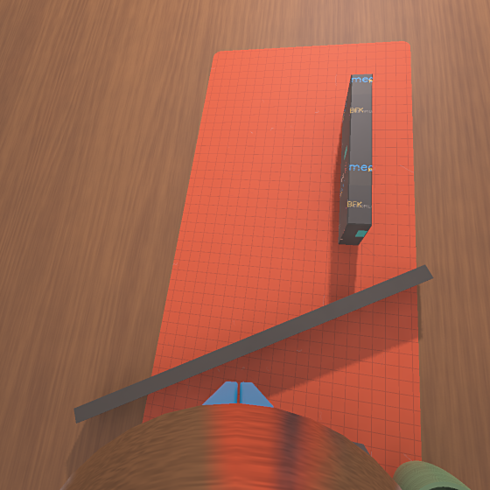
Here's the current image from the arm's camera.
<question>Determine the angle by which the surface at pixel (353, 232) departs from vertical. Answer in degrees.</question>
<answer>0 deg</answer>
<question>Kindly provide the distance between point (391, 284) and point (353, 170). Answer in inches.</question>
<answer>3.4 inches</answer>
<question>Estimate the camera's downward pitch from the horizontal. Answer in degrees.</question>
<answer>71 deg</answer>
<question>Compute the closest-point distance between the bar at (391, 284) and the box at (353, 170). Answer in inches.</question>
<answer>1.4 inches</answer>
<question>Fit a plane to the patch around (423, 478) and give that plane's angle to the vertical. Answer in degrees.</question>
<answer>1 deg</answer>
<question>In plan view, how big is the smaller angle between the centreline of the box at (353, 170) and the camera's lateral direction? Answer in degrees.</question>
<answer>83 deg</answer>
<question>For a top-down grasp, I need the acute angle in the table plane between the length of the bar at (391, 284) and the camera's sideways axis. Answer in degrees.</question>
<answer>21 deg</answer>
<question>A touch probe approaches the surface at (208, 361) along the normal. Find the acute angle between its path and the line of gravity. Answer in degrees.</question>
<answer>0 deg</answer>
